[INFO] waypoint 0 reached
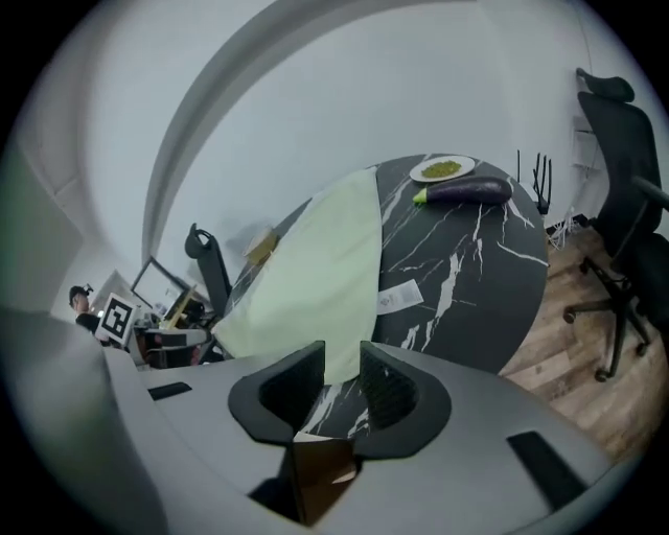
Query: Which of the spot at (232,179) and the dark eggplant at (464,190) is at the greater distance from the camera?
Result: The spot at (232,179) sits farther back.
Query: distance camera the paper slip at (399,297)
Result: Maybe 17.4 cm.
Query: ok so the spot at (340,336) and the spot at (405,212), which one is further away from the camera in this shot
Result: Probably the spot at (405,212).
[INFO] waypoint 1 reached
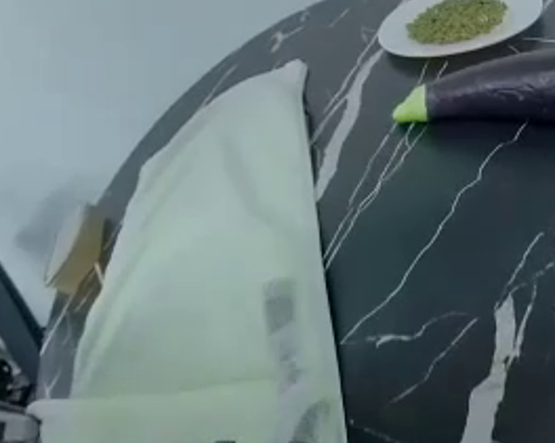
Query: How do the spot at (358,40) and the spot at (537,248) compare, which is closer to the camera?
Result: The spot at (537,248) is closest.
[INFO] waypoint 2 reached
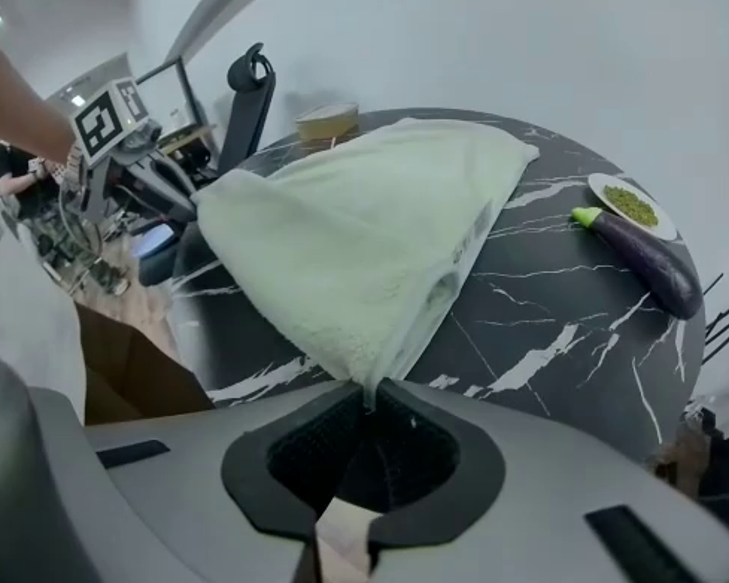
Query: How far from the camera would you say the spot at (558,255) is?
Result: The depth is 16.7 cm.
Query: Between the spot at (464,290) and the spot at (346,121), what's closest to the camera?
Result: That would be the spot at (464,290).
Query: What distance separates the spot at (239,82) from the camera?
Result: I'd estimate 62.9 cm.
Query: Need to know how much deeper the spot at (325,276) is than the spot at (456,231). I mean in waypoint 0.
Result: That's about 7.1 cm.
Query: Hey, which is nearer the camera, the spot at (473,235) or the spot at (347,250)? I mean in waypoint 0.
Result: The spot at (473,235), it seems.
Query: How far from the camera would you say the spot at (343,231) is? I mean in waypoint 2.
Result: It's roughly 17.1 cm from the lens.
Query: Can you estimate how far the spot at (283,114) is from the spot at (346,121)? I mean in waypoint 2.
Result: It comes to 88.6 cm.
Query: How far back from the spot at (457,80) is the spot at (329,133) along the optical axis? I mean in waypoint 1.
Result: by 9.0 cm
